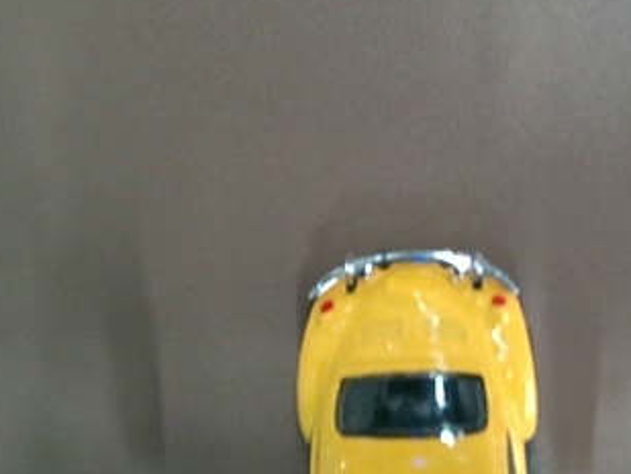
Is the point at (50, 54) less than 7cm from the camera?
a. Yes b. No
b
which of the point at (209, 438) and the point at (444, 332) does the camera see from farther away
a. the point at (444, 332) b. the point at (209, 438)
b
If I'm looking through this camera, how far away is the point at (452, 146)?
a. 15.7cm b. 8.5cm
a
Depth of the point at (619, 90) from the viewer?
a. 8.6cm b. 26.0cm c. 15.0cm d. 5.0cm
c
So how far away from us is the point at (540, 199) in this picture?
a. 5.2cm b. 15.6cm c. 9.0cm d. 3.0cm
b
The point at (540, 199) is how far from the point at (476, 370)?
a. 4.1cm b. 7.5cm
a
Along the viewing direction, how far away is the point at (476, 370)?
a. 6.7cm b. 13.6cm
b
